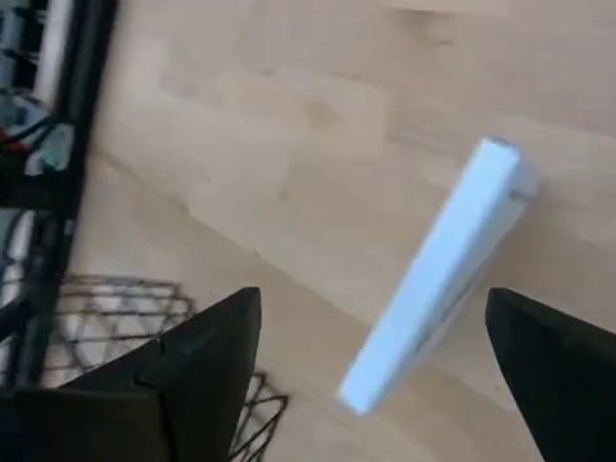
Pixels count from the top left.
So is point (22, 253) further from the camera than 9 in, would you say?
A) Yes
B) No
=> A
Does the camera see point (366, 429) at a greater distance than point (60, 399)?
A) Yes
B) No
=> A
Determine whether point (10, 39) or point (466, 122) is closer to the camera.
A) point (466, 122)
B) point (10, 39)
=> A
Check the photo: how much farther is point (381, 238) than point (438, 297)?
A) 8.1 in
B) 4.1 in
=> B
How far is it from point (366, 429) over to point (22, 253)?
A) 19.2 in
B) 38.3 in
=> A
